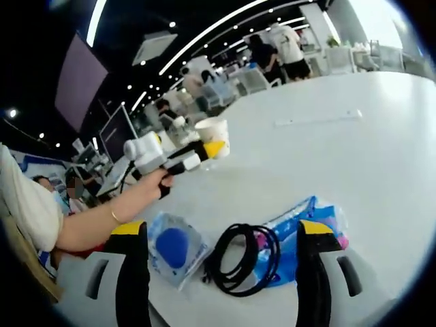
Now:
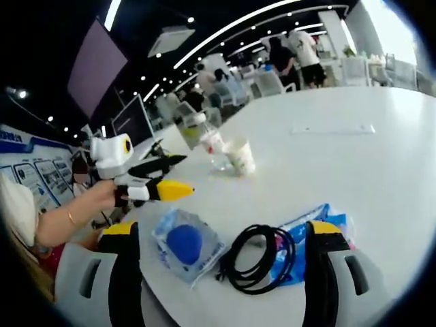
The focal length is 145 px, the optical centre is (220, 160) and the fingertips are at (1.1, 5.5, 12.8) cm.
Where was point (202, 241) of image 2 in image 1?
[188, 244]
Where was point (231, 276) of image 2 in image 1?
[216, 279]
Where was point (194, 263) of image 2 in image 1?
[182, 267]
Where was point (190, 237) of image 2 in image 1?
[177, 240]
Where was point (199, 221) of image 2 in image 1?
[184, 223]
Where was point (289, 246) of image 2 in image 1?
[273, 245]
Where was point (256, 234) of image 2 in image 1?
[238, 234]
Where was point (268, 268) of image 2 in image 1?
[251, 268]
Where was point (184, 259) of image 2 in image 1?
[172, 263]
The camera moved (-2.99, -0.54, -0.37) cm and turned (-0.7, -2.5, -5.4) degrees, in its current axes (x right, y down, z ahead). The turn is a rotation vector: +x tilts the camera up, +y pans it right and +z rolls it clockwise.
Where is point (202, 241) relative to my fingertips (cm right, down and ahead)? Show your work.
Match in image 1: (188, 244)
Lens distortion: too large to triangulate
Depth by eye: about 23.6 cm
Right of the camera: about -3.4 cm
Down from the camera: about 15.0 cm
Offset = (right, down, depth) - fingertips = (-3.4, 15.0, 23.6) - (1.1, 5.5, 12.8) = (-4.5, 9.5, 10.8) cm
Would closing now pinch that exact spot? no
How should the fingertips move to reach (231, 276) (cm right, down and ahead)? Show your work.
Match in image 1: (216, 279)
Lens distortion: too large to triangulate
Depth by eye: about 15.7 cm
Right of the camera: about 1.5 cm
Down from the camera: about 16.6 cm
Offset = (right, down, depth) - fingertips = (1.5, 16.6, 15.7) - (1.1, 5.5, 12.8) = (0.4, 11.1, 2.9) cm
Would closing now pinch that exact spot? no
